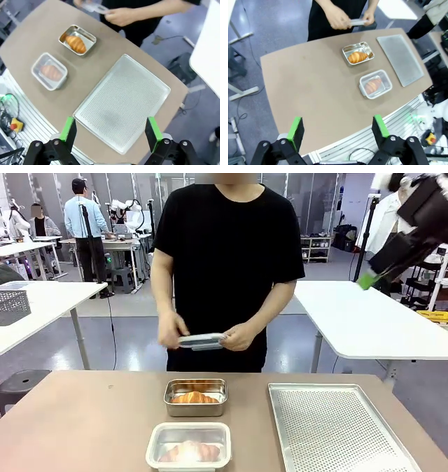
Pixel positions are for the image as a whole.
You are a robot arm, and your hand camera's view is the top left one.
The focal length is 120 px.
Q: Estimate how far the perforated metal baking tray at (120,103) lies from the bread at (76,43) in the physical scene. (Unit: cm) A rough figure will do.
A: 37 cm
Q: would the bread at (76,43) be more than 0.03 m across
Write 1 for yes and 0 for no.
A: 1
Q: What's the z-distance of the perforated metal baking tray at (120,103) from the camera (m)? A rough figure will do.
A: 0.58 m
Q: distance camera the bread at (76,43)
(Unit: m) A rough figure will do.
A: 0.59 m
